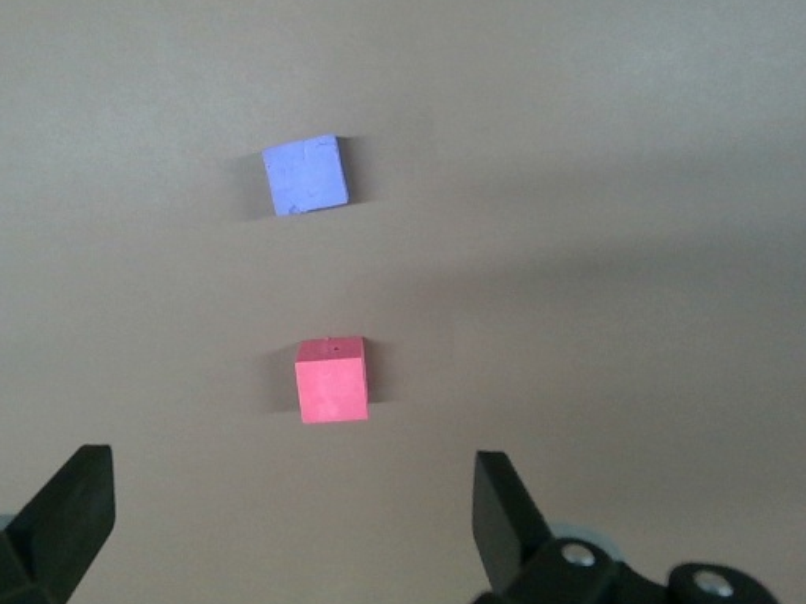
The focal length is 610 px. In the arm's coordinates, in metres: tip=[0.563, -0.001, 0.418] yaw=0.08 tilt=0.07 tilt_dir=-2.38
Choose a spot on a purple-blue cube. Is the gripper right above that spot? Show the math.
Purple-blue cube: pixel (305, 174)
Spot straight below the gripper: (346, 261)
Gap right in the image ≈ -0.030 m
Gap up in the image ≈ 0.084 m
Image right, in the arm's axes = (cos(yaw), sin(yaw)) = (cos(0.08), sin(0.08)) = (0.997, 0.080)
Image up, in the arm's axes = (-sin(yaw), cos(yaw)) = (-0.080, 0.997)
Move = gap right · image right + gap up · image up = -0.030 · (0.997, 0.080) + 0.084 · (-0.080, 0.997) = (-0.037, 0.081) m
New position = tip + move = (0.563, -0.001) + (-0.037, 0.081) = (0.526, 0.080) m
Length of the move = √((-0.037)² + 0.081²) = 0.089 m
Lined up (within 0.02 m)? 0.089 ≥ 0.02, so no
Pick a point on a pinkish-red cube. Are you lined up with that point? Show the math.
Pinkish-red cube: pixel (332, 382)
Spot straight below the gripper: (346, 261)
Gap right in the image ≈ -0.013 m
Gap up in the image ≈ -0.102 m
Image right, in the arm's axes = (cos(yaw), sin(yaw)) = (cos(0.08), sin(0.08)) = (0.997, 0.080)
Image up, in the arm's axes = (-sin(yaw), cos(yaw)) = (-0.080, 0.997)
Move = gap right · image right + gap up · image up = -0.013 · (0.997, 0.080) + (-0.102) · (-0.080, 0.997) = (-0.005, -0.103) m
New position = tip + move = (0.563, -0.001) + (-0.005, -0.103) = (0.558, -0.104) m
Length of the move = √((-0.005)² + (-0.103)²) = 0.103 m
Lined up (within 0.02 m)? 0.103 ≥ 0.02, so no
